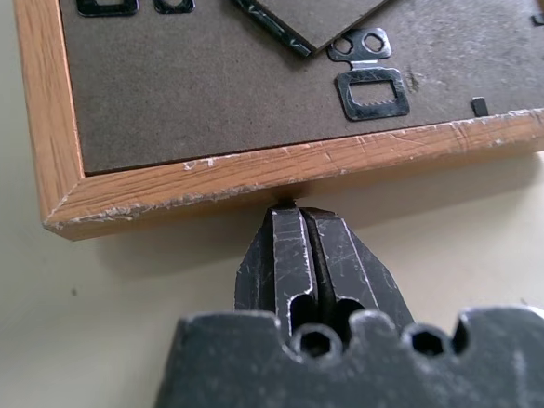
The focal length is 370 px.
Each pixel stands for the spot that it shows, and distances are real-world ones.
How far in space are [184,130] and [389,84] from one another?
0.062 metres

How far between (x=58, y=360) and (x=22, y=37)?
0.082m

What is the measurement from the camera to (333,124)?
0.101m

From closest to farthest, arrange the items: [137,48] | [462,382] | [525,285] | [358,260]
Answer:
[462,382] → [358,260] → [137,48] → [525,285]

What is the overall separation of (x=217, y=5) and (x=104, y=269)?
82mm

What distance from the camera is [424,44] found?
4.64 inches

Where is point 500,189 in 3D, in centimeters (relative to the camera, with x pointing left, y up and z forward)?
(-8.9, 0.6, 14.1)

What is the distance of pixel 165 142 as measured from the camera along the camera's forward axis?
8.8 centimetres

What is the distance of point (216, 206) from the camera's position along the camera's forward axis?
92 millimetres

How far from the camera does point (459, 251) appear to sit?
12.7 cm

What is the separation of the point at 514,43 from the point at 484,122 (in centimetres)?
4.0

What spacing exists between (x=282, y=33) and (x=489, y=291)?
0.350 feet

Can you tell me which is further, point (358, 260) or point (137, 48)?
point (137, 48)

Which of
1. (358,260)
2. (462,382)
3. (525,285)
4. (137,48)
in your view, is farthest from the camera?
(525,285)

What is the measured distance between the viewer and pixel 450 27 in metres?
0.123

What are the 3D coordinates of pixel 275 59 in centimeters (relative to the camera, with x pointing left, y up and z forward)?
(-0.1, 4.1, 10.3)

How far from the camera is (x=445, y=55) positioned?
0.391ft

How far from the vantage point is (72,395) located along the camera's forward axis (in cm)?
9.2

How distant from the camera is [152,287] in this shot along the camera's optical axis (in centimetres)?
10.5

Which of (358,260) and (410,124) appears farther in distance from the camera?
(410,124)

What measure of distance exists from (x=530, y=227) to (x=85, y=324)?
154mm

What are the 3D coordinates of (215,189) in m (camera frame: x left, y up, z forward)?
(0.013, 0.003, 0.086)
